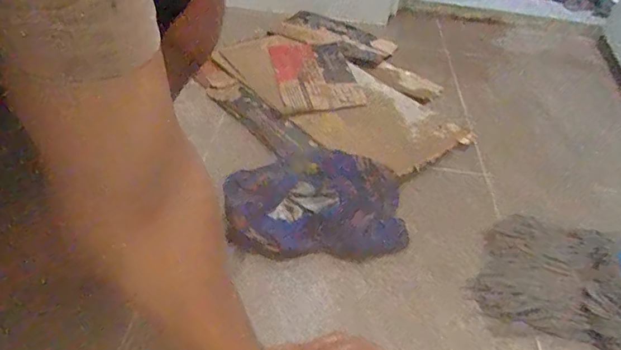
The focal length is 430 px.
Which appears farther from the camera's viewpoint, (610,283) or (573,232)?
(573,232)

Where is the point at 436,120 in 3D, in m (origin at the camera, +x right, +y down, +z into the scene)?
(0.260, -0.113, 0.890)

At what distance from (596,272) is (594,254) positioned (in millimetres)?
45

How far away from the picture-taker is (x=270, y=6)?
123.0cm

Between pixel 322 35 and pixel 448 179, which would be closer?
pixel 448 179

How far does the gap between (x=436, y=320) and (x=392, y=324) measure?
0.202ft

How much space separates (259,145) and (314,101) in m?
0.17

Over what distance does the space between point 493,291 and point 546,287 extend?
0.230 ft

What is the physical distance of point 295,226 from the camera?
2.055 ft

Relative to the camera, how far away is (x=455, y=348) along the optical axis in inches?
21.39

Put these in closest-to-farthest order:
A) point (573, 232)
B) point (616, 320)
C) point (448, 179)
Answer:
point (616, 320) < point (573, 232) < point (448, 179)

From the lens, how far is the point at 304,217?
634 mm

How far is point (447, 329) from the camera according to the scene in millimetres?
561

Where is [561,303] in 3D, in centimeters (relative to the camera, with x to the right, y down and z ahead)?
(33.6, 17.1, 57.6)

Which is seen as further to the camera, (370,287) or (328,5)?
(328,5)

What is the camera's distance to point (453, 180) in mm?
819

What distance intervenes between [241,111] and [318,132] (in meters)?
0.17

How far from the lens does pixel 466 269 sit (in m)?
0.64

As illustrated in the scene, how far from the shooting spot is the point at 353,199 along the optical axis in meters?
0.66

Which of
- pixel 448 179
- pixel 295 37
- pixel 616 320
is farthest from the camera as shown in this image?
pixel 295 37

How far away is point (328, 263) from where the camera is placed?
60.7cm

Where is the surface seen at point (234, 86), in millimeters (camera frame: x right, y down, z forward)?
(-163, -188, 921)

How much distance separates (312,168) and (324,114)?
0.20 m
